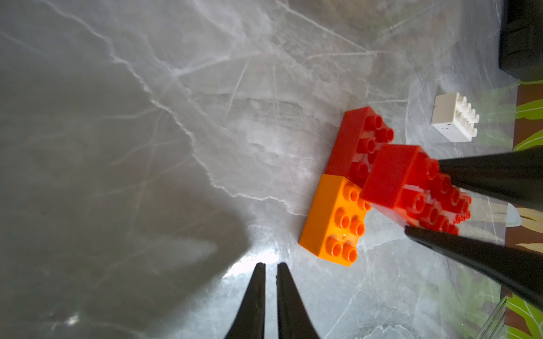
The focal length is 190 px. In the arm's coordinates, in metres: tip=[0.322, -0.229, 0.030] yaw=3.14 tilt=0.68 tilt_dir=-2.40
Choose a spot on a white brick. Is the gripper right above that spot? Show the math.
White brick: at (452, 117)
Where the gripper would land: (253, 259)
Offset right in the picture ≈ 0.221 m
Offset up in the picture ≈ 0.097 m
Picture right, in the arm's axes = (cos(yaw), sin(yaw)) = (cos(3.14), sin(3.14)) = (-1.000, 0.002)
Picture up, in the arm's axes = (-sin(yaw), cos(yaw)) = (-0.002, -1.000)
Move = offset right × picture right + offset up × picture up = 0.221 × (-1.000, 0.002) + 0.097 × (-0.002, -1.000) = (-0.221, -0.097) m
New position = tip + move = (0.322, -0.229) + (-0.221, -0.097) = (0.101, -0.326) m
Distance to move = √((-0.221)² + (-0.097)²) = 0.241 m
Lined up (within 0.02 m)? 0.241 ≥ 0.02, so no
